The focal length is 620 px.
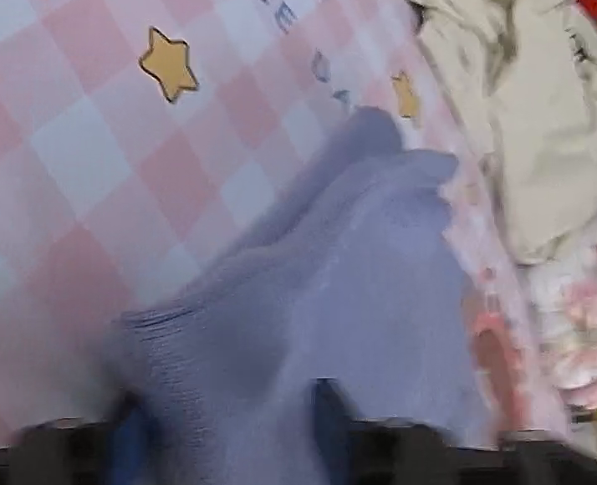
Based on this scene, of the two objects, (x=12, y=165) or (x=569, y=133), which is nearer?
(x=12, y=165)

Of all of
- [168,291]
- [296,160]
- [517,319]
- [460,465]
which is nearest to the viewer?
[460,465]

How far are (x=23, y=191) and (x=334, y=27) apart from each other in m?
0.203

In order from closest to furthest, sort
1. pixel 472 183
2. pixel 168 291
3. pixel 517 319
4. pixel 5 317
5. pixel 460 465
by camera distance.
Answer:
pixel 460 465, pixel 5 317, pixel 168 291, pixel 472 183, pixel 517 319

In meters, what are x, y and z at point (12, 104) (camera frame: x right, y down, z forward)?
(-0.072, -0.035, 0.144)

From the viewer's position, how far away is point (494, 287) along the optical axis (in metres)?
0.450

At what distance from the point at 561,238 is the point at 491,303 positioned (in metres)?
0.116

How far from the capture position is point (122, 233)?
168 millimetres

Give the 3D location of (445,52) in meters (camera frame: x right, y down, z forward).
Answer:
(0.103, -0.131, 0.412)

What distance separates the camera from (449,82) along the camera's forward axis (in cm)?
42.1

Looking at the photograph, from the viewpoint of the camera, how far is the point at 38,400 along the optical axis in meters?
0.137

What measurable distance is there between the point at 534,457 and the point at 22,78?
0.476 feet

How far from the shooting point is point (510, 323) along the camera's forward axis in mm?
471

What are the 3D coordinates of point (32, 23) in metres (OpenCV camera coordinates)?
(-0.071, -0.060, 0.151)

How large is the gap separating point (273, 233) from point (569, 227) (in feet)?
1.174

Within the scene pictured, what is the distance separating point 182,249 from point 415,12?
299 mm

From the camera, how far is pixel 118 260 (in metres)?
0.166

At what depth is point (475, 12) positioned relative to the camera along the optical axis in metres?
0.415

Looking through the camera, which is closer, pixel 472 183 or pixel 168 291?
pixel 168 291

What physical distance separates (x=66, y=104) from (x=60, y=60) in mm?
13

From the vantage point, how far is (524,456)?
9.0 cm

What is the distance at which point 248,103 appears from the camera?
228mm
